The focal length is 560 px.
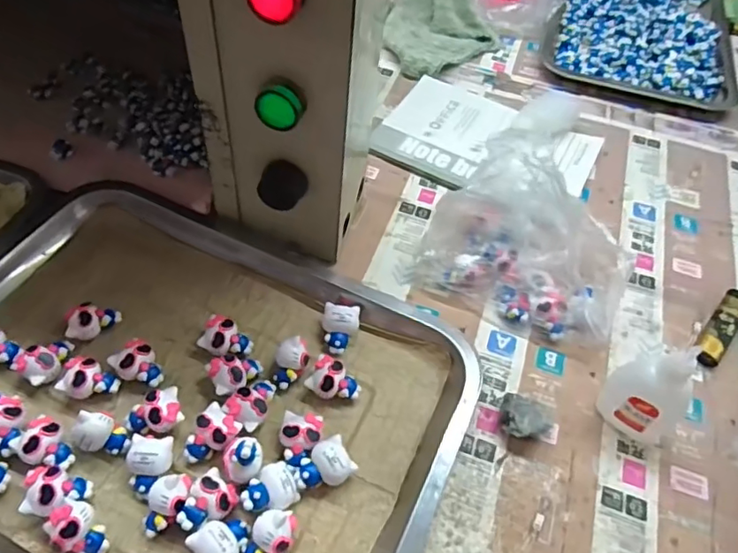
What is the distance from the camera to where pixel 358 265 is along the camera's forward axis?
44.8 cm

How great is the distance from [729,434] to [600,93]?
394mm

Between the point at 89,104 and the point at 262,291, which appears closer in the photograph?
the point at 262,291

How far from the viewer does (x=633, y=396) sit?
360 mm

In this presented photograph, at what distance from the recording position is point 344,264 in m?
0.446

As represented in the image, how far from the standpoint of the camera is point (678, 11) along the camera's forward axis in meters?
0.681

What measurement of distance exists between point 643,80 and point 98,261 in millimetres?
572

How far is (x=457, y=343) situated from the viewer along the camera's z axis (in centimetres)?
38.6

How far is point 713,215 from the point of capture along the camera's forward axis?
521 millimetres

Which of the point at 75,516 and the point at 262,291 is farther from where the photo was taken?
the point at 262,291

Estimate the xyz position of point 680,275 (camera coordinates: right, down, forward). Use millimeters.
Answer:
(259, -1, 475)

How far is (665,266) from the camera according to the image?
47.9cm

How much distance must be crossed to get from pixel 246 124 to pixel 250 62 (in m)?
0.047

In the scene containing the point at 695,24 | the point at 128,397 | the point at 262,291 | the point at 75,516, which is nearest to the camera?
the point at 75,516

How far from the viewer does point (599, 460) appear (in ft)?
1.214

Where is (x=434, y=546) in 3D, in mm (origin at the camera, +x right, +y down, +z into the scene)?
(38, 156, 325)

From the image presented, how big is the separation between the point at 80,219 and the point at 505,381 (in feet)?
1.138

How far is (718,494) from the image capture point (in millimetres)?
365

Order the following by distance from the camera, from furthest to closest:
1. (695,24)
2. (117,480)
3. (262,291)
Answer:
1. (695,24)
2. (262,291)
3. (117,480)

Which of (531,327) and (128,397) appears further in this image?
(531,327)

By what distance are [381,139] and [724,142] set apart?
0.358m

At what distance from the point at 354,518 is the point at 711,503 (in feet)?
0.744

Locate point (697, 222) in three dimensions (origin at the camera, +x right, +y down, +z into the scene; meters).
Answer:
(0.293, -0.049, 0.511)
